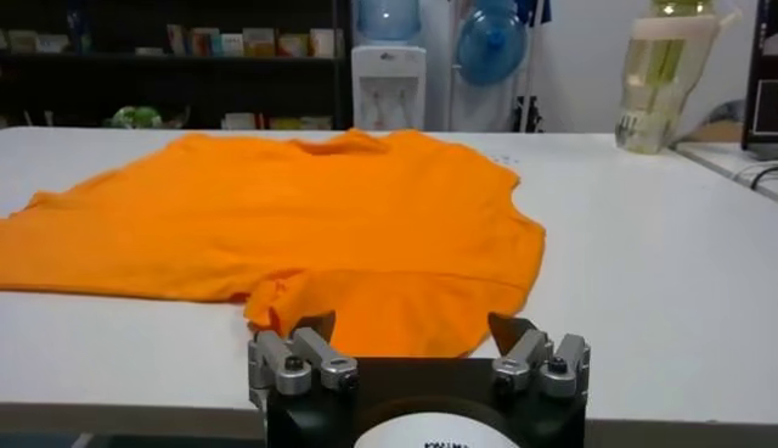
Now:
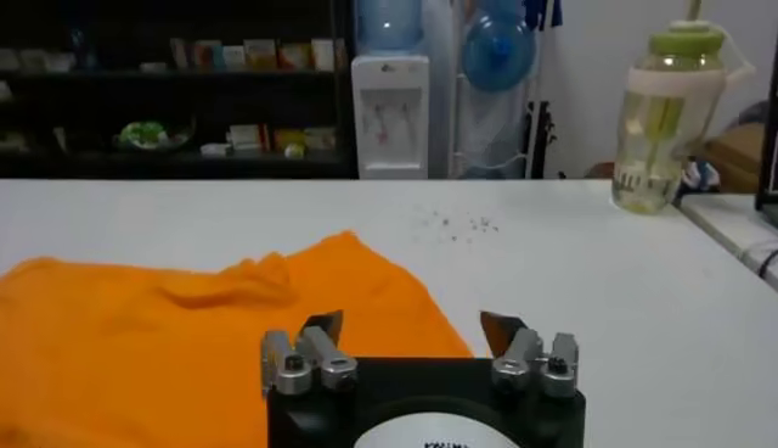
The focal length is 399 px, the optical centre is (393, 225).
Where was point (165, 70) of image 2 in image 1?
[162, 54]
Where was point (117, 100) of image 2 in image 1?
[109, 85]
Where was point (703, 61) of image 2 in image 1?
[700, 7]
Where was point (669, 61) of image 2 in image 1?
[669, 9]
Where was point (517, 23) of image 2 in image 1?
[510, 17]
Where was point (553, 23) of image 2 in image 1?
[543, 20]
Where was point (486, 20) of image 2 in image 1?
[480, 14]
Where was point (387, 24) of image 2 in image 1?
[386, 15]
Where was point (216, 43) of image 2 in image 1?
[215, 31]
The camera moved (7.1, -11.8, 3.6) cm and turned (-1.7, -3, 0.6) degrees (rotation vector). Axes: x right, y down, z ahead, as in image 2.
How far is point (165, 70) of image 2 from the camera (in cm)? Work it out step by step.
Match in image 1: (162, 54)
Lens distortion: small
Corrected for the turn = (162, 54) rotated by (1.7, 3, -0.6) degrees = (185, 47)
Disparity in y = 47 - 70 = -23 px
Pixels from centre = 47 - 225 = -178 px
Depth = (focal length * move down - pixels from centre * move ahead) / disparity = (399 * (-11.8) - (-178) * 3.6) / (-23) = (-4708.2 - (-640.8)) / (-23) = -4067.4 / (-23) = 176.8 cm
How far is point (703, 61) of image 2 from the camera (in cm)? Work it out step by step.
Match in image 1: (700, 7)
Lens distortion: small
Corrected for the turn = (700, 7) rotated by (1.7, 3, -0.6) degrees = (738, -22)
Disparity in y = -22 - 61 = -83 px
Pixels from centre = -22 - 225 = -247 px
Depth = (focal length * move down - pixels from centre * move ahead) / disparity = (399 * (-11.8) - (-247) * 3.6) / (-83) = (-4708.2 - (-889.2)) / (-83) = -3819 / (-83) = 46.0 cm
